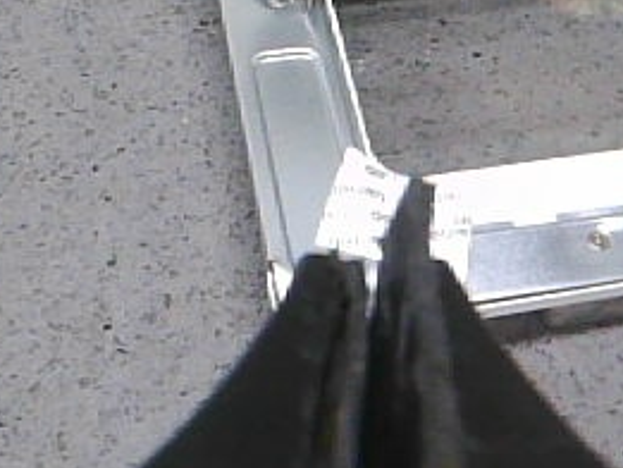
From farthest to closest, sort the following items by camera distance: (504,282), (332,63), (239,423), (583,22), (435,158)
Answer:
(583,22) > (435,158) > (332,63) > (504,282) > (239,423)

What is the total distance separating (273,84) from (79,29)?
3.57 inches

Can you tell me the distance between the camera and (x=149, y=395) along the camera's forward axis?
0.305m

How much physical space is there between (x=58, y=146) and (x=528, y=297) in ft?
0.483

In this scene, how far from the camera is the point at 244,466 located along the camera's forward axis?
0.080 m

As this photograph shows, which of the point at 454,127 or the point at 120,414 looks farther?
the point at 454,127

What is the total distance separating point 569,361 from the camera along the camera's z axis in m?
0.312

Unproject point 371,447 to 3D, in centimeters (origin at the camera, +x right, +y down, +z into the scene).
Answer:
(0.6, 1.9, 11.0)

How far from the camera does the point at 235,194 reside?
0.340 m

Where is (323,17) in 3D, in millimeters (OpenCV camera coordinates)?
(3, -61, 328)

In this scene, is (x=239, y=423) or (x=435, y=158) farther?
(x=435, y=158)

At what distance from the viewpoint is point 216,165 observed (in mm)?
346

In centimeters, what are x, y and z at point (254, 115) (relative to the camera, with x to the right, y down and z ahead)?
(-1.5, -3.1, 30.9)

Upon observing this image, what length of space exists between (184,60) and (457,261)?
0.127 m

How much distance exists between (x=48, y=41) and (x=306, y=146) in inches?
4.43

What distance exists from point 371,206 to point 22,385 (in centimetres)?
9.8

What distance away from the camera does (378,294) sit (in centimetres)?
12.3

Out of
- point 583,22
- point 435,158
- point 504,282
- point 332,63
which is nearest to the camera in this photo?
point 504,282

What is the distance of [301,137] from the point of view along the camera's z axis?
1.003ft

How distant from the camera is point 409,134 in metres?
0.354

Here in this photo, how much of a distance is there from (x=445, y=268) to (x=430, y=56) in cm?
26.3

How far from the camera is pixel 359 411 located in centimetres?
10.3

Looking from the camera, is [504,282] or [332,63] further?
[332,63]
